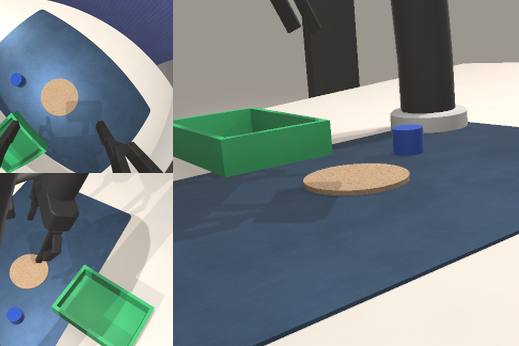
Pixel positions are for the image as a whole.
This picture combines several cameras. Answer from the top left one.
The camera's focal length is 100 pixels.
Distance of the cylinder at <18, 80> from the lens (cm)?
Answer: 17.1 cm
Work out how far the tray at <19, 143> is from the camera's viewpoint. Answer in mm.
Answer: 171 mm
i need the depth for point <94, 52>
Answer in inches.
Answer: 9.9 in
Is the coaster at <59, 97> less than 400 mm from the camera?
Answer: yes
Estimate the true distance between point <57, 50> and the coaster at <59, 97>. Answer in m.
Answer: 0.121 m
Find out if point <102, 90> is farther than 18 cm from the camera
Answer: yes
